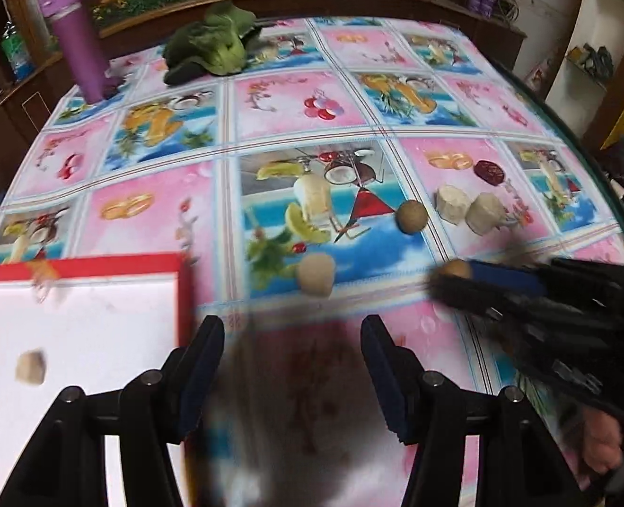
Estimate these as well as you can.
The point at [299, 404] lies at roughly 13.9 centimetres from the camera.
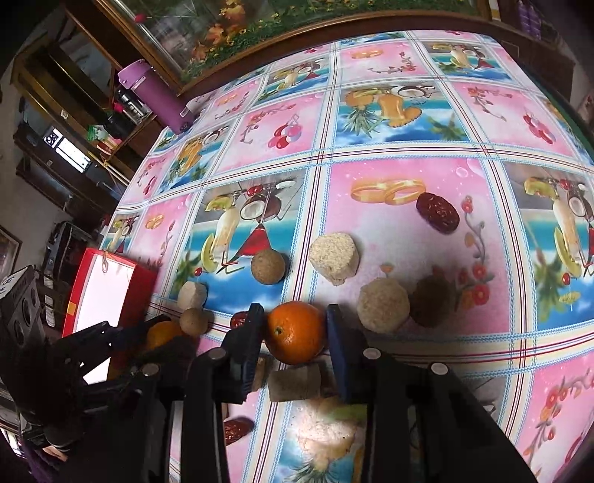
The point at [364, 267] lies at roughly 12.9 centimetres from the camera.
